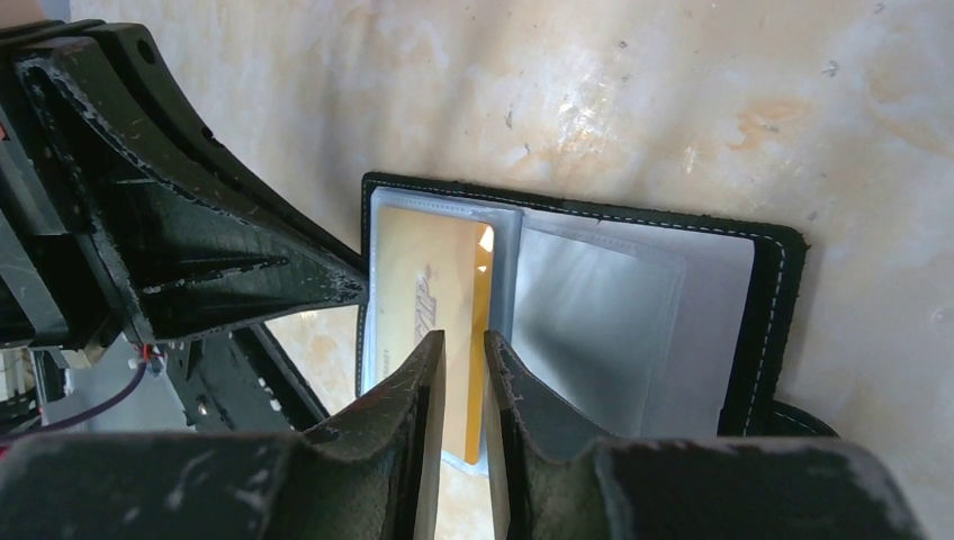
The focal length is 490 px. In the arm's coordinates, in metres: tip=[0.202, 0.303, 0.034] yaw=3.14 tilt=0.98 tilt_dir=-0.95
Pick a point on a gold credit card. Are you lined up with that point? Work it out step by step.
Gold credit card: at (435, 248)
Where the gripper would land if lowered vertically: (507, 327)
Error right in the image ≈ -0.023 m
Error up in the image ≈ 0.027 m
Image right, in the arm's axes = (cos(yaw), sin(yaw)) = (cos(3.14), sin(3.14)) = (-1.000, 0.002)
Image up, in the arm's axes = (-sin(yaw), cos(yaw)) = (-0.002, -1.000)
Move = error right × image right + error up × image up = -0.023 × (-1.000, 0.002) + 0.027 × (-0.002, -1.000) = (0.023, -0.027) m
Target = tip + move = (0.202, 0.303) + (0.023, -0.027) = (0.225, 0.276) m
Length of the move = √(0.023² + (-0.027)²) = 0.035 m
Lined up (within 0.02 m)? 0.035 ≥ 0.02, so no
